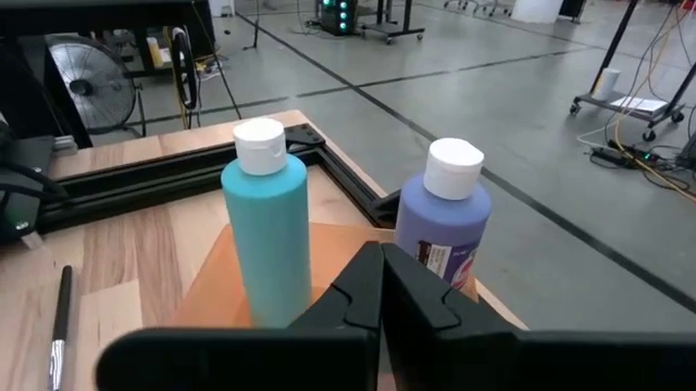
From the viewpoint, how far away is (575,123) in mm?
2673

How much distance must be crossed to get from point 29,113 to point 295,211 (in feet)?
2.605

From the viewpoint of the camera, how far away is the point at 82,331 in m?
0.274

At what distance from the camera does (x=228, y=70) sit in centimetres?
347.8

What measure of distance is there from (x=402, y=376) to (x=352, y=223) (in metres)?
0.306

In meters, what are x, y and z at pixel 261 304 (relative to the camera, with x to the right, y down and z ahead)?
(-0.063, 0.077, 0.256)

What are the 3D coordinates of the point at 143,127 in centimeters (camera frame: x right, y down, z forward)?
(-132.0, -45.3, 226.1)

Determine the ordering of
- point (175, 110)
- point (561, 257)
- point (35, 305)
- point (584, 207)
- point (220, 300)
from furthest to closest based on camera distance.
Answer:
1. point (175, 110)
2. point (584, 207)
3. point (561, 257)
4. point (35, 305)
5. point (220, 300)

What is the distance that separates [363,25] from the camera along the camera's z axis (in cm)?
467.0

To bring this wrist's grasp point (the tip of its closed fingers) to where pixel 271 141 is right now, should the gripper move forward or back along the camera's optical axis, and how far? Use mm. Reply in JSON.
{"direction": "forward", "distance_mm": 82}

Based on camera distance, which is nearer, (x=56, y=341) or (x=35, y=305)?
(x=56, y=341)

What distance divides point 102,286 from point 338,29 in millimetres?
4868

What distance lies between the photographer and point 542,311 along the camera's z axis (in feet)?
4.334

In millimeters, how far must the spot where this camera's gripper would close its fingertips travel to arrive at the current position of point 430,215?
83

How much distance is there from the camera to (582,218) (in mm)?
1770

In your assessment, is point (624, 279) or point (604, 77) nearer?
point (624, 279)

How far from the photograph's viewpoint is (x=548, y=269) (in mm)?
1488

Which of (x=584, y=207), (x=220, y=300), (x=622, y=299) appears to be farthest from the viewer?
(x=584, y=207)

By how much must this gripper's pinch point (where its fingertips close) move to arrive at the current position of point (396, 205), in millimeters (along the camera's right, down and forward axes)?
(39, -10, 257)

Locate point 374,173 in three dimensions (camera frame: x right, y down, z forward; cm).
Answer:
(15.2, -14.1, 203.3)

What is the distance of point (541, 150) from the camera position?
2.321 metres

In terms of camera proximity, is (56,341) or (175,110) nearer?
(56,341)

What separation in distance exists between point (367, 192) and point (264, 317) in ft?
0.612

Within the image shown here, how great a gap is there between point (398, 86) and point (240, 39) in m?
2.346

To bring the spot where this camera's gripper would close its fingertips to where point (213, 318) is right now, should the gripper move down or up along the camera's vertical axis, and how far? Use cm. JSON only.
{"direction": "down", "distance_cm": 6.8}

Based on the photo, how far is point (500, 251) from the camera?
1571mm

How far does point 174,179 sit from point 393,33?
465.3 cm
